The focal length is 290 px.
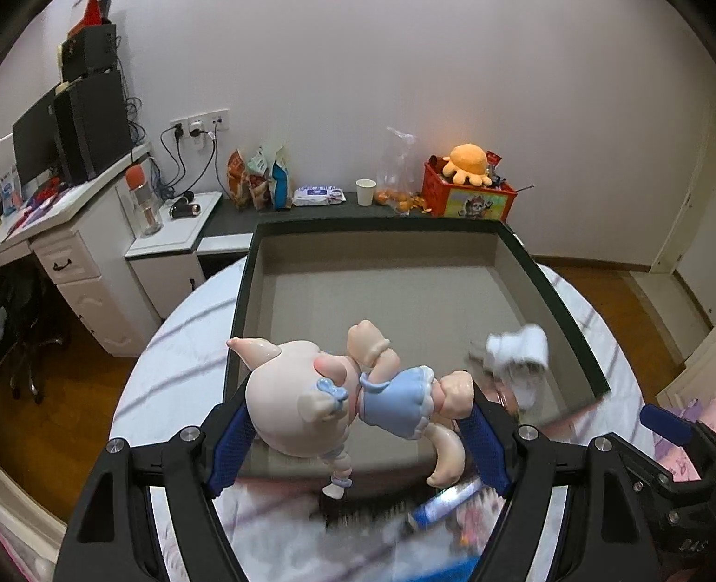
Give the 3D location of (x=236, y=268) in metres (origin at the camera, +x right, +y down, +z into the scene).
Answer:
(-0.140, -0.027, 0.311)

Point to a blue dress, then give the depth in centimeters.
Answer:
[400, 401], 8.8 centimeters

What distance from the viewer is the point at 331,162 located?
1.04 meters

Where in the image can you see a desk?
(52,216)

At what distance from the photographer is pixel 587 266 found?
1.61 meters

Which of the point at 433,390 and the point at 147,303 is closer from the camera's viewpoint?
the point at 433,390

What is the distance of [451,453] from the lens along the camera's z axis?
9.0 cm

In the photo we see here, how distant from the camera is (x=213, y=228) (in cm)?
92.1

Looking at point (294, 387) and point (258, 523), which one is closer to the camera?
point (294, 387)

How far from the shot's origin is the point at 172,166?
921 millimetres

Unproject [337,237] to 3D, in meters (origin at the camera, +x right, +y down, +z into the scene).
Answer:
(-0.022, -0.056, 0.298)

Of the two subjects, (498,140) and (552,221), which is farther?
(552,221)

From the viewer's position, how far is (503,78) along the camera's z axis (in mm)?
802

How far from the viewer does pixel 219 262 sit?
870mm

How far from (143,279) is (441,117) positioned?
1288 millimetres

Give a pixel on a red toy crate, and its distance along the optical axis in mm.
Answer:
[470, 198], 944 mm

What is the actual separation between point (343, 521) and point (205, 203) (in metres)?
1.14

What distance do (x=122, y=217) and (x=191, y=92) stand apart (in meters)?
0.53

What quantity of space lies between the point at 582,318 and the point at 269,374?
0.37 meters

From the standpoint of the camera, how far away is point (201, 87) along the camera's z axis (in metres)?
0.74
